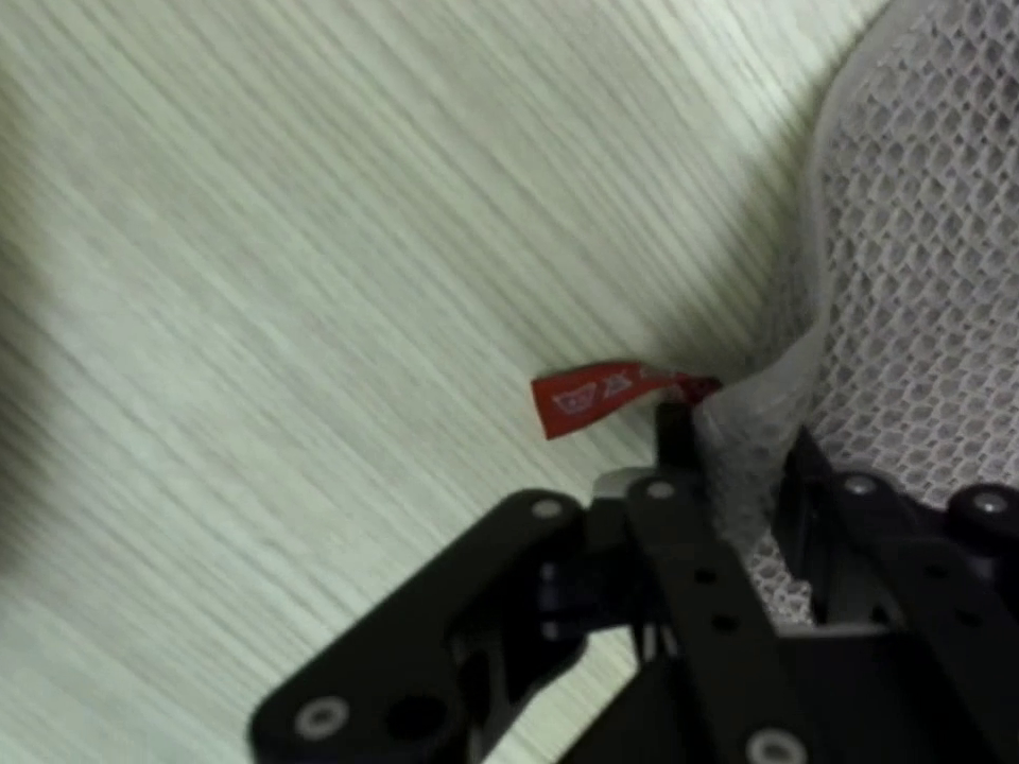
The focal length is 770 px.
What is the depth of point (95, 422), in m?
0.161
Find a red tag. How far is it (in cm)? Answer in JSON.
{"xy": [582, 394], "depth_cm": 16.2}
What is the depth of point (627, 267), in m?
0.159
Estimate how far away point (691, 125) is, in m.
0.152
